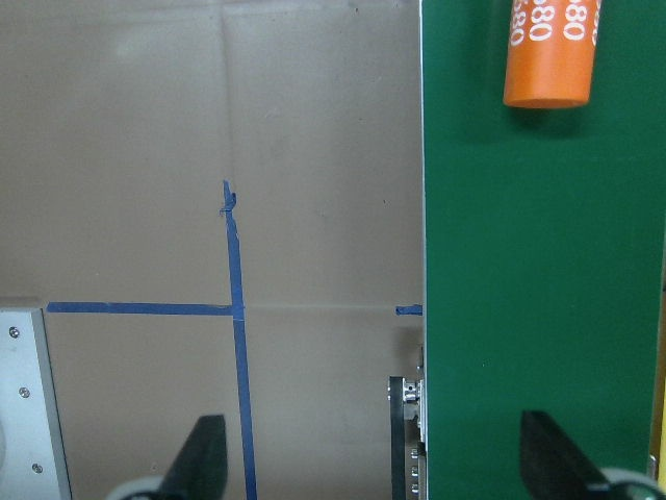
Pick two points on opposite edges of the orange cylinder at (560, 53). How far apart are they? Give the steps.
Real size ~ 4.5 cm
Opposite edges: (508, 49), (594, 56)
Apparent size = sqrt((594 - 508)**2 + (56 - 49)**2) = 86 px
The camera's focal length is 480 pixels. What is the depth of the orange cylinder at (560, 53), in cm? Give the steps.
Depth = focal length * real size / apparent size = 480 * 4.5 / 86 = 25.1 cm
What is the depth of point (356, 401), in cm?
42.3
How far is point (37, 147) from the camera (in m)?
0.422
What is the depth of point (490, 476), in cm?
34.1
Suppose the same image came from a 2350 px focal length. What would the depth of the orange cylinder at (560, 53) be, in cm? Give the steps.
Depth = focal length * real size / apparent size = 2350 * 4.5 / 86 = 123.0 cm
